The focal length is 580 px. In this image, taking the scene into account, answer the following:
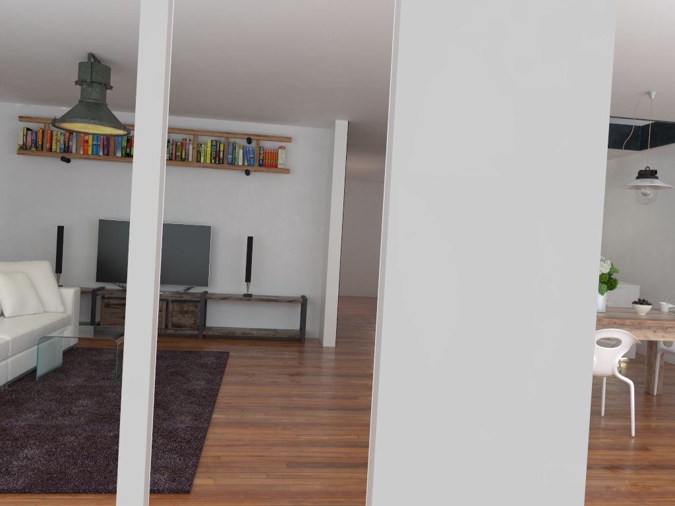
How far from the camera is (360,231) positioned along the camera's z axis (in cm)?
1270

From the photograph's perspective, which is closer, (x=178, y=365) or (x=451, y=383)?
(x=451, y=383)

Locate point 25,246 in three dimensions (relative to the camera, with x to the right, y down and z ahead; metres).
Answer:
(-3.51, -0.08, 6.57)

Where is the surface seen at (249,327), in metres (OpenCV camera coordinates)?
(-1.04, 0.88, 6.91)

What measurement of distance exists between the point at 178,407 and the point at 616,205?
6467mm

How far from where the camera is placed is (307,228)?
697 centimetres

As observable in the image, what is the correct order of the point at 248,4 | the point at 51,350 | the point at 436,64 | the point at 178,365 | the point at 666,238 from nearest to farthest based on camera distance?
the point at 436,64 → the point at 248,4 → the point at 51,350 → the point at 178,365 → the point at 666,238

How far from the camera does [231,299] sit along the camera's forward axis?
257 inches

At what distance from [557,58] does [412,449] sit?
147cm

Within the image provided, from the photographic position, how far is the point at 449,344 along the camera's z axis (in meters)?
2.06

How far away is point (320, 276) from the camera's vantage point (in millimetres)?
7007

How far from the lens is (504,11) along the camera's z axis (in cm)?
205

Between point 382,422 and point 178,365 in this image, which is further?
point 178,365

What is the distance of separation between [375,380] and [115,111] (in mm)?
5638

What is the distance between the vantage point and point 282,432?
3.54 meters

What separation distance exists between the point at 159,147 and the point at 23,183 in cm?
551

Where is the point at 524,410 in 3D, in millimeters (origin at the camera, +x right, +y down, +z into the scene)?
(671, 567, 2100)

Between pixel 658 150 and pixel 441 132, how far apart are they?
619 cm

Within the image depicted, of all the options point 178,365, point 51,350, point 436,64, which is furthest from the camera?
point 178,365

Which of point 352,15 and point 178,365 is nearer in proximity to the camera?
point 352,15

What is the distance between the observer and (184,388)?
433 cm

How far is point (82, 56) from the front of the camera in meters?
4.59

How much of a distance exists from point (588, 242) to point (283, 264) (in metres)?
5.08
